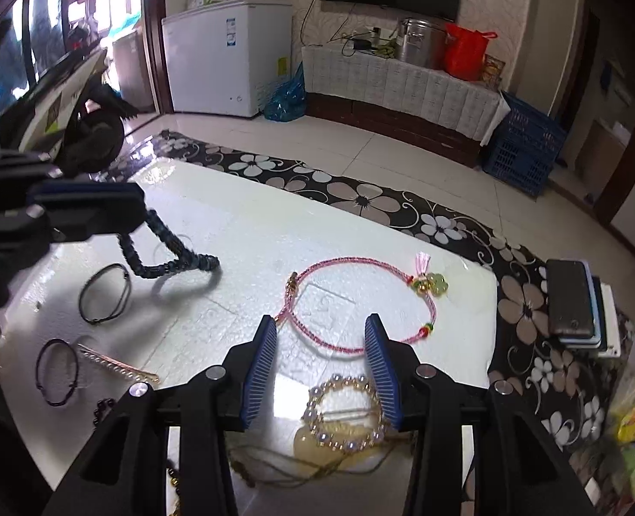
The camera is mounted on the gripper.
(1) Point x=374, y=160 — depth, in m? Leave out the unit.
Solution: 1.23
(2) How far back from the lens is point x=379, y=120, in m? Leave out the unit.
Solution: 1.37
(3) How far is point x=368, y=152 from where the picture was taken, in m? Leave out the unit.
Solution: 1.28
(4) Checking: how far is point x=517, y=195 from my camera right now, in m? Leave out the unit.
Solution: 1.20
